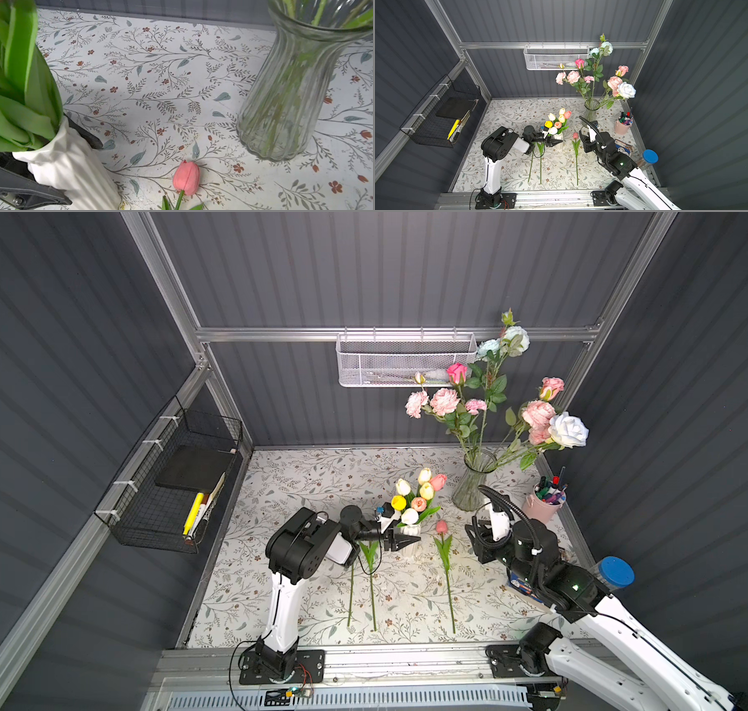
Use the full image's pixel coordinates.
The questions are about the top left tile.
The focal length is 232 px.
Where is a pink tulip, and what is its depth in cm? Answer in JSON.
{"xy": [186, 177], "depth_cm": 31.8}
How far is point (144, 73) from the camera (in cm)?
49.4
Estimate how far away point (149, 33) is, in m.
0.572
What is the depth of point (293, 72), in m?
0.230
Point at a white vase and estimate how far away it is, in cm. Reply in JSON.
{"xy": [84, 183], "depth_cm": 25.7}
